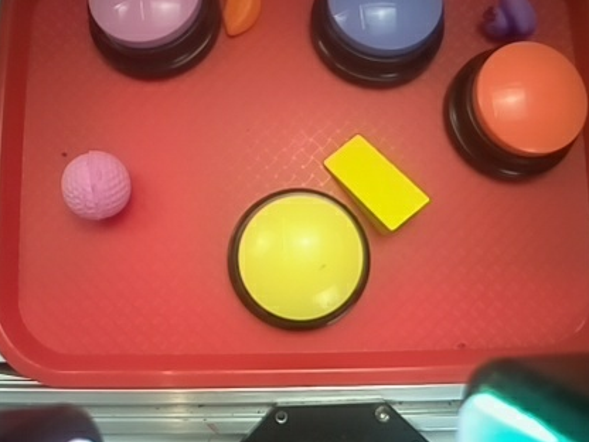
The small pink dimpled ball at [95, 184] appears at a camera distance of 28.6 cm.
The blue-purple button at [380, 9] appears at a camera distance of 29.2 cm.
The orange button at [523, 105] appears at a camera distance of 29.0 cm.
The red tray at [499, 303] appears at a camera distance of 31.3 cm.
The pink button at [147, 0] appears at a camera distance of 28.9 cm.
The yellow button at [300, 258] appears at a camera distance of 28.1 cm.
